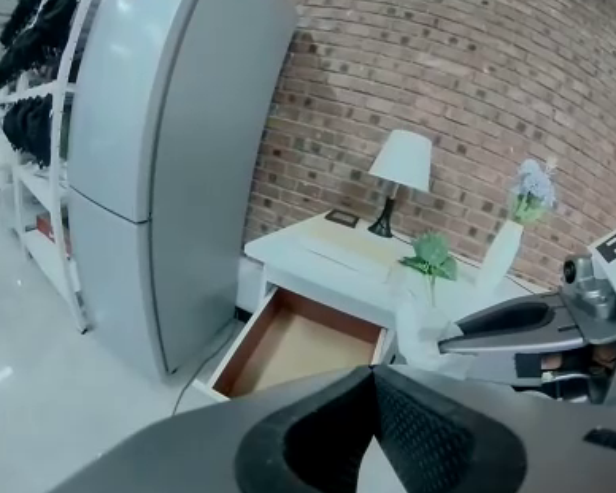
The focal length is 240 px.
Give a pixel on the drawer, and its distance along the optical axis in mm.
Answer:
[291,344], 598 mm

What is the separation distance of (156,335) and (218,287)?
1.197 ft

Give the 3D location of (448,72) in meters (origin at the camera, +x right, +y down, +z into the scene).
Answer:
(0.503, -0.693, 0.704)

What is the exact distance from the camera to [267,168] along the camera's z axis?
1097 mm

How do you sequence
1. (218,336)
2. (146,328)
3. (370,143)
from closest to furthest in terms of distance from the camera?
(146,328) → (370,143) → (218,336)

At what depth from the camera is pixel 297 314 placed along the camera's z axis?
66.0 cm

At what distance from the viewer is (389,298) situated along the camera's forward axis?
42.9cm

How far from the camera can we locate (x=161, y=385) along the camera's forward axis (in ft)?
2.799

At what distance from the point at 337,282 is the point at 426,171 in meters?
0.525

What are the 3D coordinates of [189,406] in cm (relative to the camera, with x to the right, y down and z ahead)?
(-48.2, 60.2, 81.4)

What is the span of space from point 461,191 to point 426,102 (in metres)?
0.382

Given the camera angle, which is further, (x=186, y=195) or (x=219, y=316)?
(x=219, y=316)

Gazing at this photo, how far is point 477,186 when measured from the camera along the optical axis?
0.779m

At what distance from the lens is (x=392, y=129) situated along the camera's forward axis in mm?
851

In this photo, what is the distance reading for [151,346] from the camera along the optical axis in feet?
2.516

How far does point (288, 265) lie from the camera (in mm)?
469

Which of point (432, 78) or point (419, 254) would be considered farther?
point (432, 78)

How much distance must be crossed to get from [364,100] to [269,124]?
0.432 m
